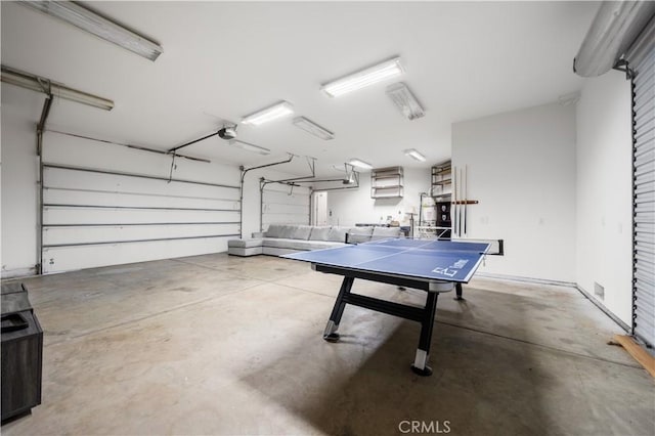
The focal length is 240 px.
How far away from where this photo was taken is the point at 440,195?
8398 mm

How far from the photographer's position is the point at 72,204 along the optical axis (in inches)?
202

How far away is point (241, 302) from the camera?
10.5 ft

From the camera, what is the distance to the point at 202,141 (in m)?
6.01

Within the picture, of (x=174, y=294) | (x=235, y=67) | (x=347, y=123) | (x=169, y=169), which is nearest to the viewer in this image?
(x=235, y=67)

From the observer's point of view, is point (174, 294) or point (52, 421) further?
point (174, 294)

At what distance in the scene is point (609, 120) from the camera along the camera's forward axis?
8.93ft

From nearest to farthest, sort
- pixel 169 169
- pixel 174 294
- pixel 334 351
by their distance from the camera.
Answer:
1. pixel 334 351
2. pixel 174 294
3. pixel 169 169

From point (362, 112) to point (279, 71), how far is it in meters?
1.75

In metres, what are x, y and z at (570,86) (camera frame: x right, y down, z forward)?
(3.48, -1.88, 3.43)

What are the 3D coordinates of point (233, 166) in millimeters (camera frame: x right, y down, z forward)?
(-3281, -1811, 8398)

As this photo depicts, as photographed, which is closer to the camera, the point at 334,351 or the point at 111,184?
the point at 334,351

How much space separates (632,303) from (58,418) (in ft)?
14.7

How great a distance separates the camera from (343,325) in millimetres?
2533

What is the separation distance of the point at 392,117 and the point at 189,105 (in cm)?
359

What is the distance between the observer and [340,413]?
4.45 ft

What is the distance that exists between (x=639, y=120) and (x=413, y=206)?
22.4ft

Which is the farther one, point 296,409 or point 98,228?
point 98,228

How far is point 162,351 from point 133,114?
173 inches

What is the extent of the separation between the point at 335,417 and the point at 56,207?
6.81 m

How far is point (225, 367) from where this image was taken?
180 cm

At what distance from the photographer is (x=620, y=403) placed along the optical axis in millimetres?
1426

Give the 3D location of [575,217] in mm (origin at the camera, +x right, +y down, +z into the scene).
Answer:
(3927, -8, 3793)
